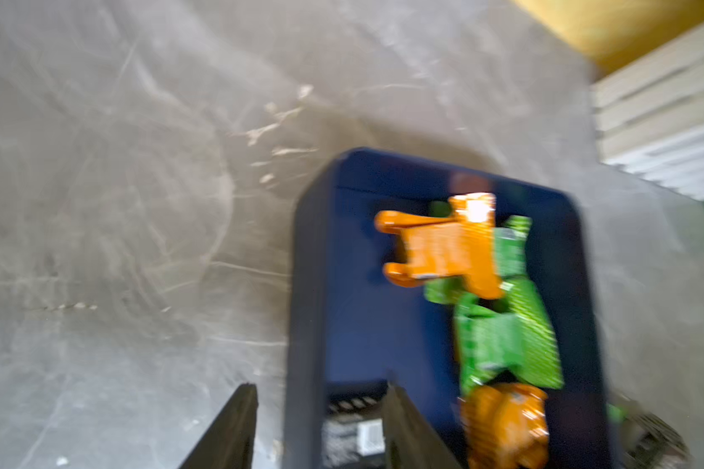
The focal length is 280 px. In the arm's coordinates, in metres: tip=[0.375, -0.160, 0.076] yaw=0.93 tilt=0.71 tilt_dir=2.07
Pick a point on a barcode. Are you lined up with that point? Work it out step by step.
Barcode: pixel (370, 428)
Spot straight below the gripper: (271, 355)
Gap right in the image ≈ 0.053 m
Gap up in the image ≈ -0.038 m
Image right, in the arm's axes = (cos(yaw), sin(yaw)) = (cos(0.93), sin(0.93)) = (0.598, 0.802)
Image up, in the arm's axes = (-sin(yaw), cos(yaw)) = (-0.802, 0.598)
Move = gap right * image right + gap up * image up = 0.053 * (0.598, 0.802) + (-0.038) * (-0.802, 0.598) = (0.062, 0.020) m
Goal = tip + move = (0.375, -0.160) + (0.062, 0.020) = (0.437, -0.140) m
Distance to move = sqrt(0.062^2 + 0.020^2) = 0.065 m
Lined up (within 0.02 m)? 0.065 >= 0.02, so no
